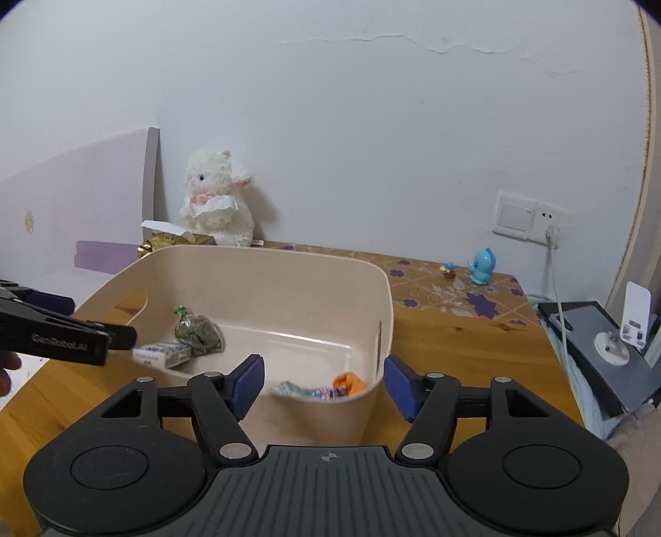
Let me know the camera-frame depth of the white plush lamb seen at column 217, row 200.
I'd estimate 550 millimeters.
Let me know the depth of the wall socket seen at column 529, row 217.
I'd estimate 536 millimeters.
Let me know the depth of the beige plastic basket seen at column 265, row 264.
I'd estimate 365 millimeters.
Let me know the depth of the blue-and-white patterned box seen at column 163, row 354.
I'd estimate 292 millimeters.
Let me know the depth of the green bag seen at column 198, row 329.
I'd estimate 356 millimeters.
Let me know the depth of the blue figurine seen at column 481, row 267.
I'd estimate 541 millimeters.
